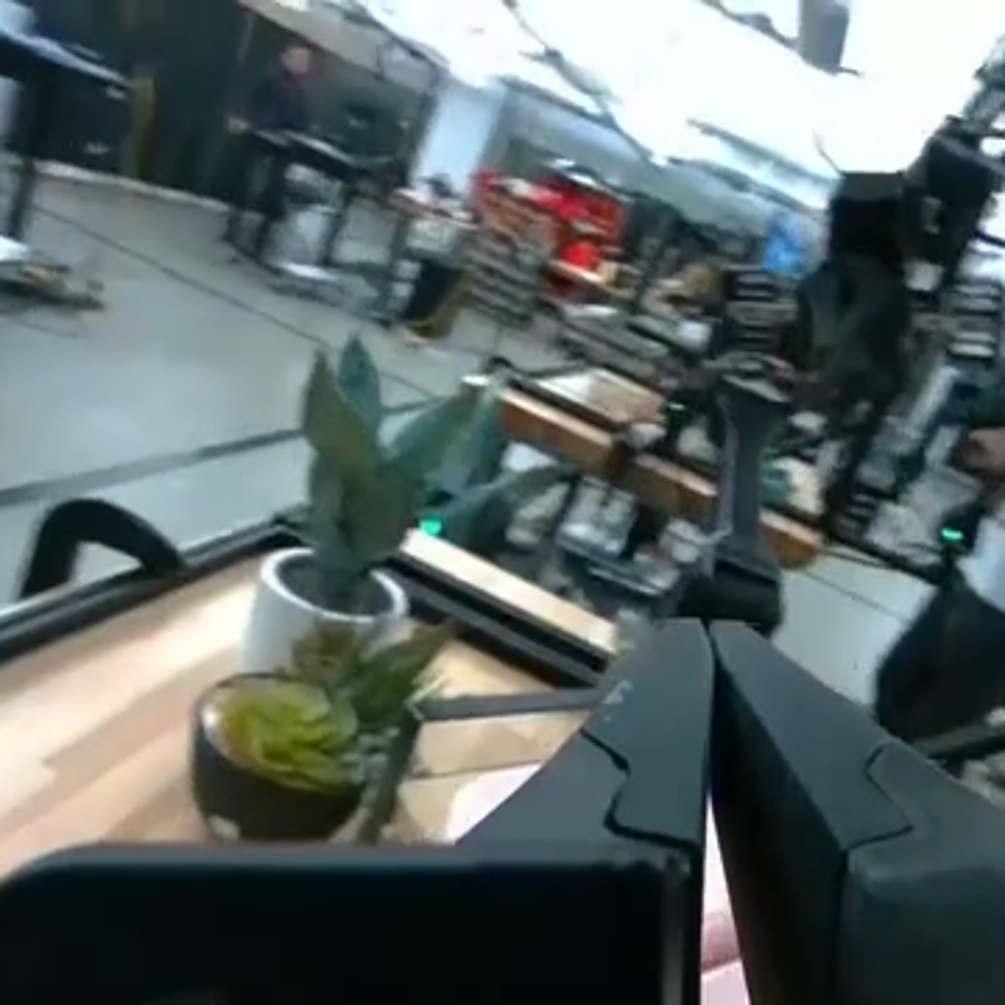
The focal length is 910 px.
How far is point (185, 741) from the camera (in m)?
0.52
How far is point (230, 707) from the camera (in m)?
0.45
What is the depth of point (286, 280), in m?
5.27
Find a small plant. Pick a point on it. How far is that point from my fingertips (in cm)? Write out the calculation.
Where the fingertips would meet: pixel (724, 668), depth ≈ 11.0 cm
Small plant: pixel (369, 478), depth ≈ 55.9 cm
Ahead = object depth - fingertip depth = 55.9 - 11.0 = 44.9 cm
Right of the fingertips ≈ -17.7 cm
Down from the fingertips ≈ -3.9 cm
Straight-line distance = sqrt(ahead^2 + right^2 + down^2) = sqrt(44.9^2 + (-17.7)^2 + (-3.9)^2) = 48.4 cm
